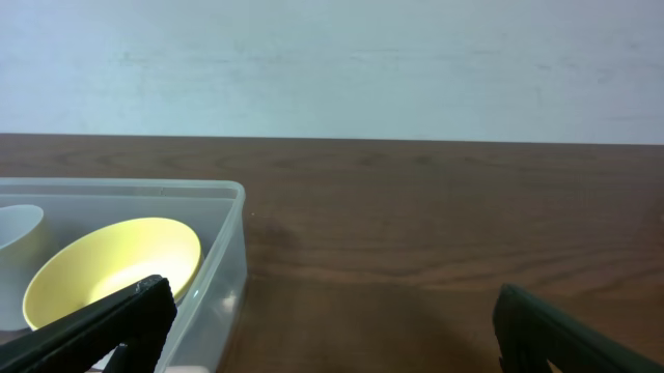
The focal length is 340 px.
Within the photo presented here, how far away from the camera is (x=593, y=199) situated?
43.5 cm

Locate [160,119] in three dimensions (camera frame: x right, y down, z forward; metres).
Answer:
(-0.312, -0.121, 0.619)

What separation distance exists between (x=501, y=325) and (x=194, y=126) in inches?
24.54

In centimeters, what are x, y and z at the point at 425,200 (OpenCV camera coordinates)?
(12.7, 2.0, 44.2)

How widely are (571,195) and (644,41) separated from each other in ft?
0.877

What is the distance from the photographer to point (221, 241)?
0.750 ft

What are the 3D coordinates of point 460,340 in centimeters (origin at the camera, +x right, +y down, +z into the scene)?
(10.5, 12.5, 26.8)

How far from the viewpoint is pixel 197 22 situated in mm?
526

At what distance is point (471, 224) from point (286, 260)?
0.220m

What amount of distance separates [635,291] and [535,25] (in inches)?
14.95

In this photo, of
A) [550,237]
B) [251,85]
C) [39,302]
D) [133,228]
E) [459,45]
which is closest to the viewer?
[39,302]

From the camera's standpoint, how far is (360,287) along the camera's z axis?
0.317m

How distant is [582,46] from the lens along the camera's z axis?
0.498 m

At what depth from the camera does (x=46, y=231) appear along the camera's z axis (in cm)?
28.1

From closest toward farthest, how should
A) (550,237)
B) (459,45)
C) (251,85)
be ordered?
(550,237), (459,45), (251,85)

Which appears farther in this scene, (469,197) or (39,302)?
(469,197)

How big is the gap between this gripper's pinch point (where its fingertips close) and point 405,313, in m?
0.222

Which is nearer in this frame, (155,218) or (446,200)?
(155,218)

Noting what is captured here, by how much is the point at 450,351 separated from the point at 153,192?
280 mm

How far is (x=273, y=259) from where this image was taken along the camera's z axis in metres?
0.353

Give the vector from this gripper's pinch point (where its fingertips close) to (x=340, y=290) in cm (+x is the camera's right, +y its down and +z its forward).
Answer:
(1.1, 6.4, 22.0)

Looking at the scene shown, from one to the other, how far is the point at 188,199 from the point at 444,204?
0.305 metres

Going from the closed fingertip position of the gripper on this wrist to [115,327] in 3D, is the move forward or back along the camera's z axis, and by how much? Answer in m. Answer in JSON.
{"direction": "back", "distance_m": 0.022}

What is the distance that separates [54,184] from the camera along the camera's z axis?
302 mm

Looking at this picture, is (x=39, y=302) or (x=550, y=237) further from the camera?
(x=550, y=237)

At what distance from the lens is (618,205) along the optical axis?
422 mm

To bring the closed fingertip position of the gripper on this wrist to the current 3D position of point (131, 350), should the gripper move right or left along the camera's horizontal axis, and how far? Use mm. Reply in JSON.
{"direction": "left", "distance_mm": 48}
